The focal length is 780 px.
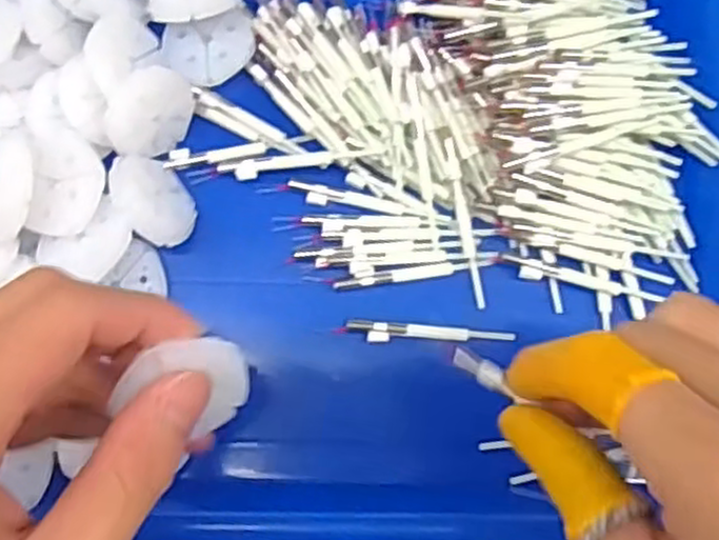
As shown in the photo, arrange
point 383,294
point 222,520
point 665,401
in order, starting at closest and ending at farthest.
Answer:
point 665,401 < point 222,520 < point 383,294

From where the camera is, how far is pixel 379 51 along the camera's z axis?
1.023 feet

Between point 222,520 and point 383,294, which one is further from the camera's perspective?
point 383,294

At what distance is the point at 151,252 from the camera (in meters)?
0.297

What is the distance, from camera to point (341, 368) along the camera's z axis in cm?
30.4

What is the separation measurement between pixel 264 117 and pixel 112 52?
6.6cm

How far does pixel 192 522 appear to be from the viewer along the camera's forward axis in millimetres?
277

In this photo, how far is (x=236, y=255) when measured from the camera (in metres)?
0.313

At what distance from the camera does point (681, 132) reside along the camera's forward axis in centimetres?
31.9

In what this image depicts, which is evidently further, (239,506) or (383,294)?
(383,294)

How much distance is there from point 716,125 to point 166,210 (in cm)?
22.0

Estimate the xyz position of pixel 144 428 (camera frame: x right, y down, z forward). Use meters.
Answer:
(-0.055, 0.040, 0.197)

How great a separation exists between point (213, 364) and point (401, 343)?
0.107 metres

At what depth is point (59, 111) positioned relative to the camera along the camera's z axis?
0.287 metres

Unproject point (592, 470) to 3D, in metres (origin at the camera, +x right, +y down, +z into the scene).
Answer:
(0.064, 0.055, 0.223)

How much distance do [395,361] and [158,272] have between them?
0.323 ft

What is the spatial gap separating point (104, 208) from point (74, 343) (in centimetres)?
10.4

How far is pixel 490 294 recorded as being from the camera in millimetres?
316

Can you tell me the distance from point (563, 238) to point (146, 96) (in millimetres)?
171

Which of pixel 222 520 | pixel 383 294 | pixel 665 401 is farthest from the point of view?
pixel 383 294

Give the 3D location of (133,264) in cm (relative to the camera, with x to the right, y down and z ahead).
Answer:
(-8.7, -0.2, 29.5)

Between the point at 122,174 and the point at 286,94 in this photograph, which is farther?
the point at 286,94

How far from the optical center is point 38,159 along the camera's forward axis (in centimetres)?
27.1
